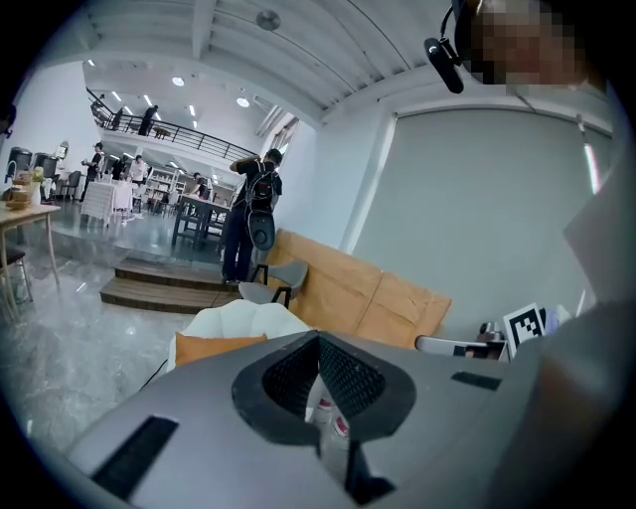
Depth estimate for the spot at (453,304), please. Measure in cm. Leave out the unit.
70.4

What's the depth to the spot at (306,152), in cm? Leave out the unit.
205.3

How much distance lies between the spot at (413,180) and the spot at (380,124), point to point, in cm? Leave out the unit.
68.3

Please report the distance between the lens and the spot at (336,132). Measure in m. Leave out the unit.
1.568

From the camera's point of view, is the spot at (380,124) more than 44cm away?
yes

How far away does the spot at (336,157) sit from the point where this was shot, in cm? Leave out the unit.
147.8

